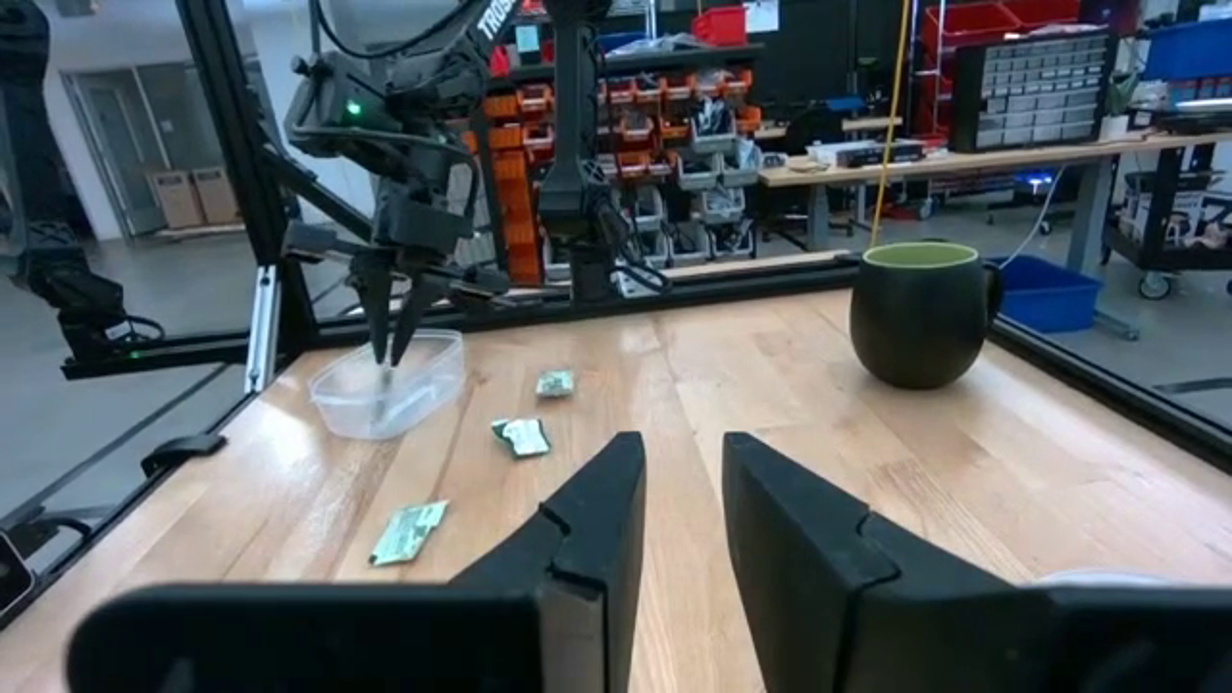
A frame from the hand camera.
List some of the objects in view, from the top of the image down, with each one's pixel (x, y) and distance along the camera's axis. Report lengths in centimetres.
1. blue plastic bin: [1186, 51]; 255.5 cm
2. orange storage bin: [738, 85]; 226.9 cm
3. orange storage bin: [676, 87]; 227.4 cm
4. orange storage bin: [749, 118]; 236.8 cm
5. cardboard box: [176, 193]; 514.3 cm
6. blue plastic bin: [1040, 295]; 267.2 cm
7. dark green mug: [921, 314]; 46.8 cm
8. clear plastic container: [353, 399]; 51.7 cm
9. green white packet: [522, 437]; 48.3 cm
10. green white packet: [409, 528]; 39.7 cm

